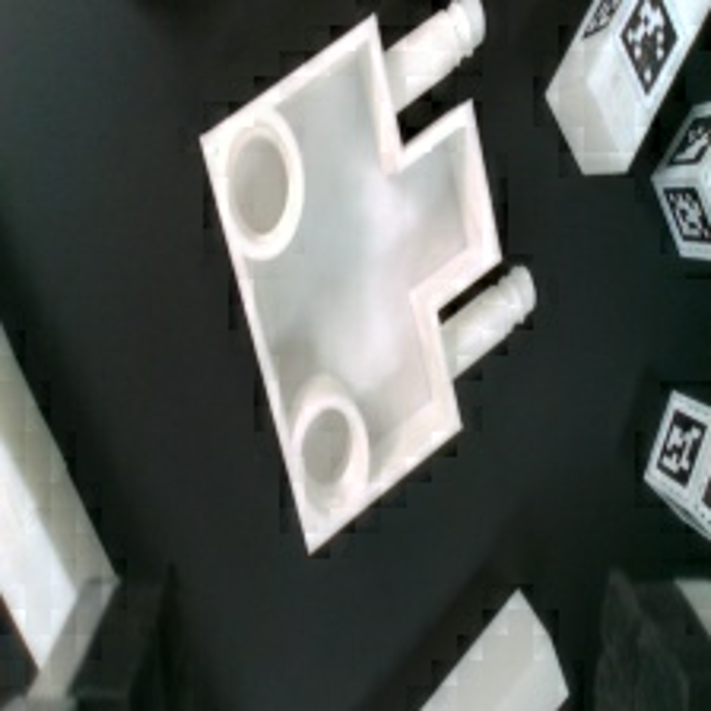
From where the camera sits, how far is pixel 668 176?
241 mm

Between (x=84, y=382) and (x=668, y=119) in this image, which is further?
(x=668, y=119)

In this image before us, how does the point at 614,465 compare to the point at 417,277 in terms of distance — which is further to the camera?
the point at 614,465

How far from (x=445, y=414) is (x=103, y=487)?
149 millimetres

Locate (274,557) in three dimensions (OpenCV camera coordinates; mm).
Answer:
(-40, 54, 234)

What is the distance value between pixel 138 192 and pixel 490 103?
0.515ft

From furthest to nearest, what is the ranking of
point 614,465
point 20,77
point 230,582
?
point 614,465
point 230,582
point 20,77

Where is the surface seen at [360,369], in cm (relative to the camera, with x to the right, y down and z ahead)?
(0.0, 0.5, 23.1)

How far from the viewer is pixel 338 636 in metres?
0.244

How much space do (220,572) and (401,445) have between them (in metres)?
0.089

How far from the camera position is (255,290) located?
8.62 inches

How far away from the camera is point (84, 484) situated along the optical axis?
21.4 cm

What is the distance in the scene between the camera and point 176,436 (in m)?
0.220

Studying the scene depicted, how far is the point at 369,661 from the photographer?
0.814ft

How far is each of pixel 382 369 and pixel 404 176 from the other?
2.00 inches

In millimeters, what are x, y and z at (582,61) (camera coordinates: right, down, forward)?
(96, -70, 218)

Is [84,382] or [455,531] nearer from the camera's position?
[84,382]

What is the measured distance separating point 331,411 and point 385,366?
28 mm

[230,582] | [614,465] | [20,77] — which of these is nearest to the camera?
[20,77]

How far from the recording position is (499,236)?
240mm

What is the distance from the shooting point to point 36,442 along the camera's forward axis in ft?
0.641

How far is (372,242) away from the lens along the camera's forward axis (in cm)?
22.7

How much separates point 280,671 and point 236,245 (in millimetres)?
120
